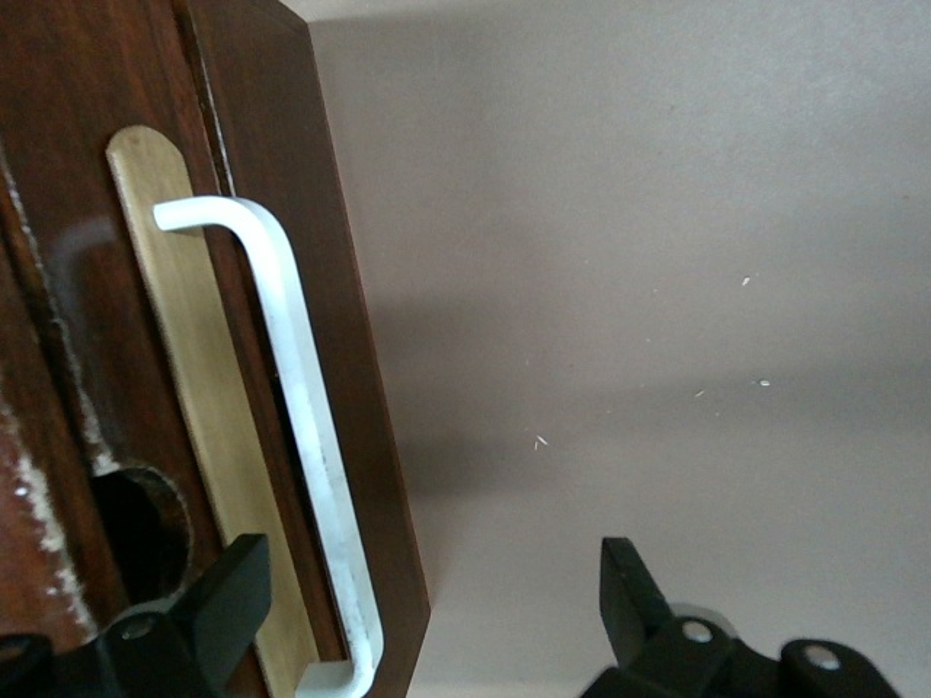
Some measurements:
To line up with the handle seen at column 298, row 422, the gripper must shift left.
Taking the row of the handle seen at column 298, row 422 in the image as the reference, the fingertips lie below it.
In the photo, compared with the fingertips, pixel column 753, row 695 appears lower.
